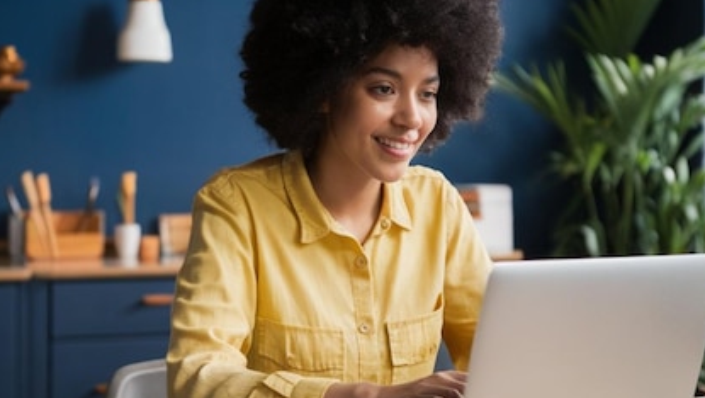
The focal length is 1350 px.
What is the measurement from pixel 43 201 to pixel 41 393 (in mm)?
677

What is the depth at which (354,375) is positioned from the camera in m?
2.00

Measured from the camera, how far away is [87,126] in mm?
4674

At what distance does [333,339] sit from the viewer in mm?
2002

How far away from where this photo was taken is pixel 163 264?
14.0ft

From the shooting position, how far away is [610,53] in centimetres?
493

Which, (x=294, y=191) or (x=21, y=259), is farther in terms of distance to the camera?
(x=21, y=259)

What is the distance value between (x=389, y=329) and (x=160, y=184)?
2.83m

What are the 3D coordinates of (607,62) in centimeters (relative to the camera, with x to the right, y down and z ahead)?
(84, -45, 445)

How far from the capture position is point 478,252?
7.29 ft

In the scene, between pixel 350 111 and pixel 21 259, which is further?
pixel 21 259

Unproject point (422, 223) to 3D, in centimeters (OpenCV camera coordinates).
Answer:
(11, 4, 217)

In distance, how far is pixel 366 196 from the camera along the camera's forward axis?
6.98 feet

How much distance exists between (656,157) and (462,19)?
251 centimetres

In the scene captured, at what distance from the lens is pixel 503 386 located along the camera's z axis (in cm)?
144

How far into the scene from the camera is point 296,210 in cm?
206

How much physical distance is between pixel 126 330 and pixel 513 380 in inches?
111

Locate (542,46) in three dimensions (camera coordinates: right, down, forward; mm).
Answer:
(744, -595, 5264)

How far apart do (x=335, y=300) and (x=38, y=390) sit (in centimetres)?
229

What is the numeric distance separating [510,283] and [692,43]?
3.76m
